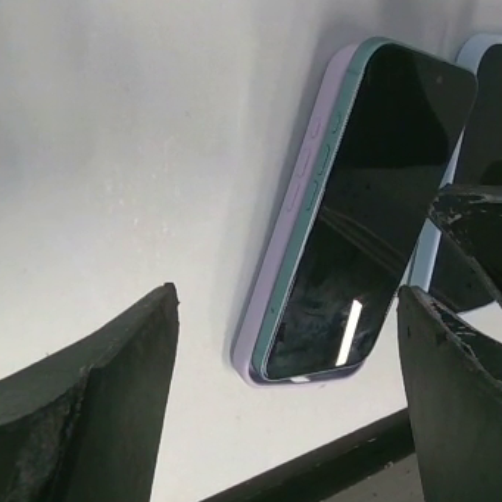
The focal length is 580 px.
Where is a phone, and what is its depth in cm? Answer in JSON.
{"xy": [393, 105], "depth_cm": 21.9}
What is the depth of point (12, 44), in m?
0.157
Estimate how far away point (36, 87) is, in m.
0.165
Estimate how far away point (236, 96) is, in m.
0.204
